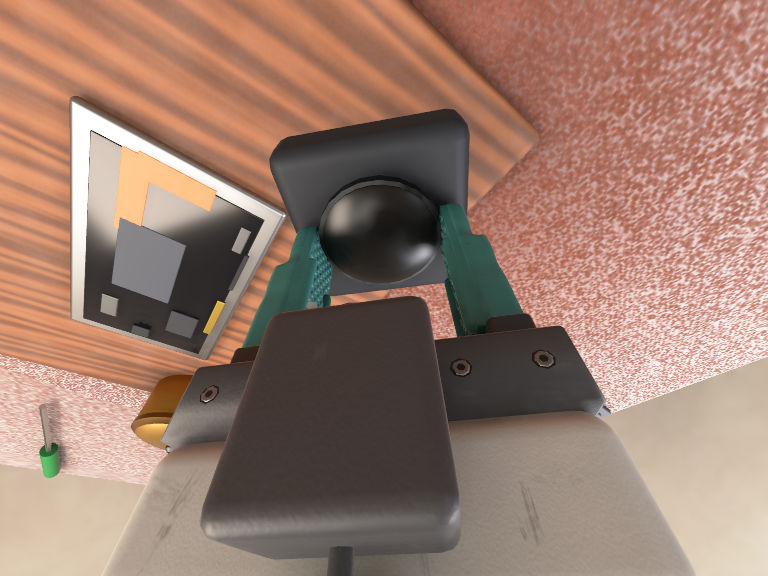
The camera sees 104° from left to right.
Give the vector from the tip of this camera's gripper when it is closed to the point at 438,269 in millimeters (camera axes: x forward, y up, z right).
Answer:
(14, -15, 32)

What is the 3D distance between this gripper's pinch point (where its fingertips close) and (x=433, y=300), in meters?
0.189

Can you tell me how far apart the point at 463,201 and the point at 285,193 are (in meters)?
0.084

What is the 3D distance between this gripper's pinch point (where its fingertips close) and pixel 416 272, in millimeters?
25

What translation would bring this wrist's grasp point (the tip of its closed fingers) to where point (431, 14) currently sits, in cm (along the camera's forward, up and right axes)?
(1.6, 13.1, 2.8)

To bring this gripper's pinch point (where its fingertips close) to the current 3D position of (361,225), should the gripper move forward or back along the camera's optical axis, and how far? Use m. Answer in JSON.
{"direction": "back", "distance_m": 0.021}

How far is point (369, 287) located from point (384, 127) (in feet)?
0.279

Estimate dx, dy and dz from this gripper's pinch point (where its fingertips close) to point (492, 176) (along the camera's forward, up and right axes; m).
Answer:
(0.067, 0.057, 0.081)

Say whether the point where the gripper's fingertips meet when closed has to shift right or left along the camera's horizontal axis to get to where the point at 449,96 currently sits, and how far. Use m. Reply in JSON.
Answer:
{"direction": "right", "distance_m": 0.042}

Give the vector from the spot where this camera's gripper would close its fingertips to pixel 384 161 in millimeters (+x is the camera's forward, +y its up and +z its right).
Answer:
(-26, 29, 1)

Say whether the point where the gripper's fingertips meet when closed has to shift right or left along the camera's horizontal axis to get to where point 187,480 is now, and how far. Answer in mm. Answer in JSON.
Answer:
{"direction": "left", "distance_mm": 37}

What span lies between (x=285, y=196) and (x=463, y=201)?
84 mm

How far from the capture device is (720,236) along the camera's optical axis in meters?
0.276

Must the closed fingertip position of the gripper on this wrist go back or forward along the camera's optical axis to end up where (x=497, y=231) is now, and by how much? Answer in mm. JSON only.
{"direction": "forward", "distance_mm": 116}

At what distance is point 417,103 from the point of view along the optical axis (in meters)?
0.191

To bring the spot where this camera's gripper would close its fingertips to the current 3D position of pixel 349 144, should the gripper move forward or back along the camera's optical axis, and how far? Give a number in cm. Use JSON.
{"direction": "back", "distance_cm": 2.9}

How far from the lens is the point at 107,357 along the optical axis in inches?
15.05

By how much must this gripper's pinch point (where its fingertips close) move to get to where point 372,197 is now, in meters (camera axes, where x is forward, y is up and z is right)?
(-0.026, 0.014, -0.004)

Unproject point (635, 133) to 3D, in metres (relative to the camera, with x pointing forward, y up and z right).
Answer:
(0.216, 0.110, 0.179)

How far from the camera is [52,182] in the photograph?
8.89 inches
